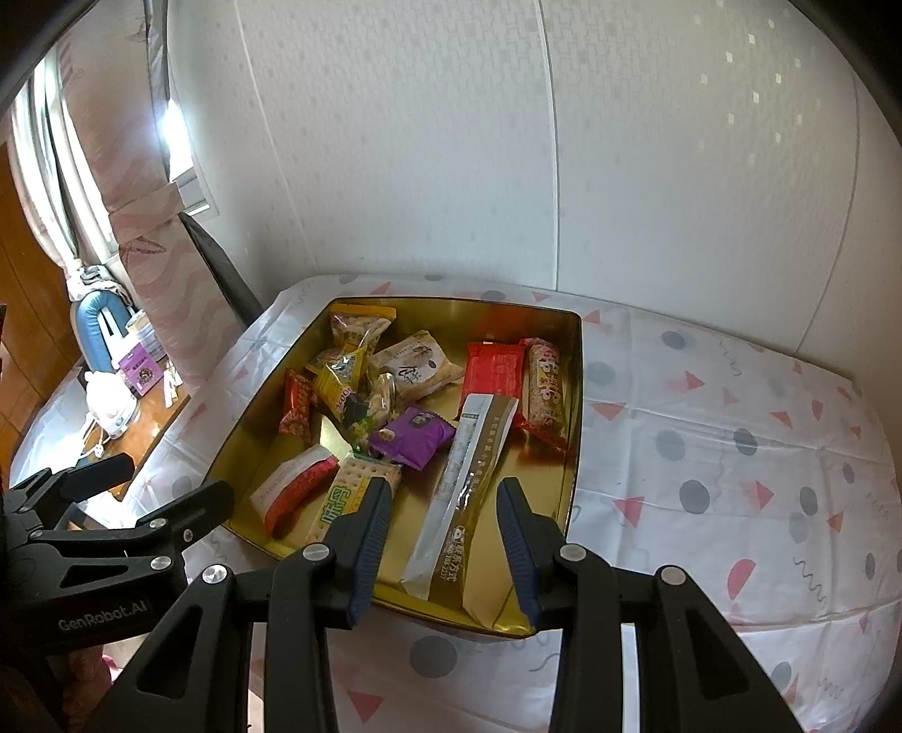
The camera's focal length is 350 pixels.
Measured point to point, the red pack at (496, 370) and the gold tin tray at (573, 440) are 110 mm apart.
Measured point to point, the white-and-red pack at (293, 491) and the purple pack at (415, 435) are 113 mm apart.
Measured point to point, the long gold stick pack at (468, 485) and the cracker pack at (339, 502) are 96 mm apart.
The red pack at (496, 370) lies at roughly 326 mm from the camera.
